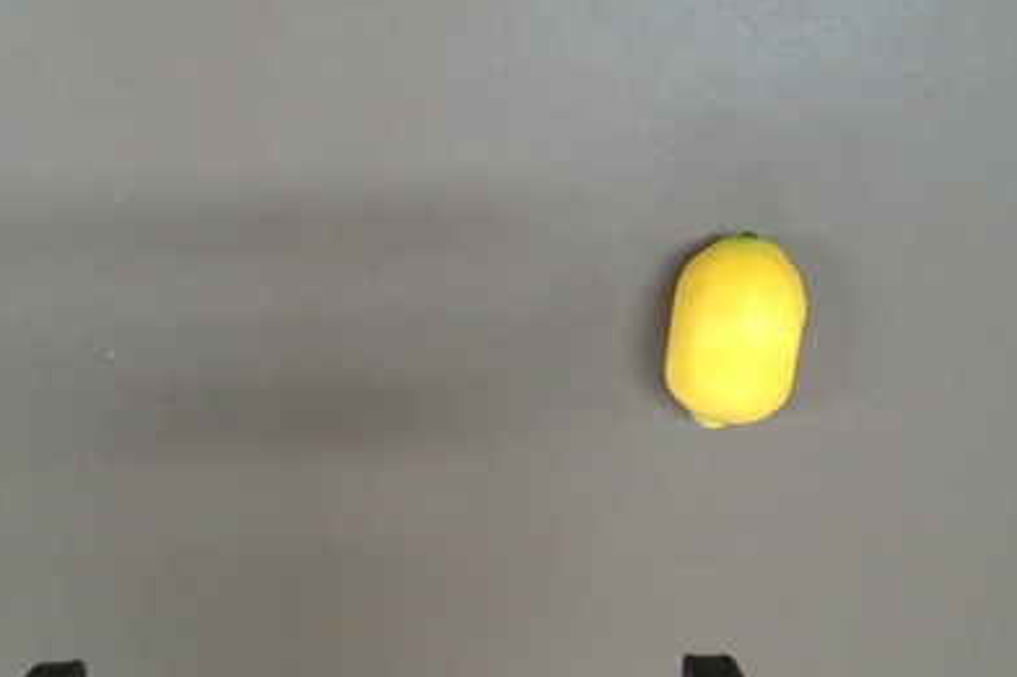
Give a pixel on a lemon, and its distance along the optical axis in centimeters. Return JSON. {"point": [738, 330], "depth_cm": 43.6}
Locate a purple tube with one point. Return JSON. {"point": null}
